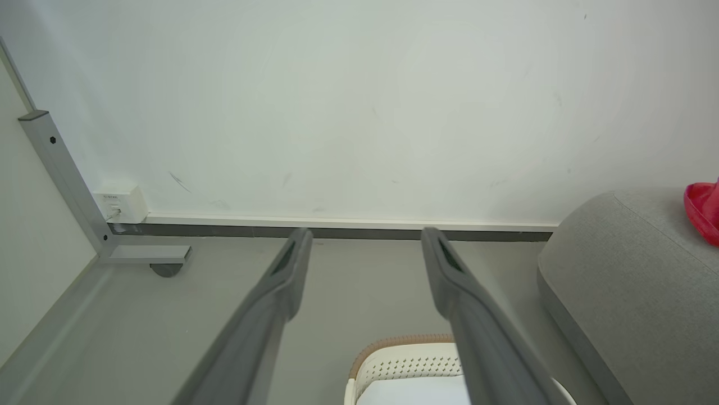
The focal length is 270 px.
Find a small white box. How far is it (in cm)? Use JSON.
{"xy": [118, 196], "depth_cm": 64.0}
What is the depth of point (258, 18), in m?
0.50
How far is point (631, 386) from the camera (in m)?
0.42
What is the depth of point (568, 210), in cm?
83.9
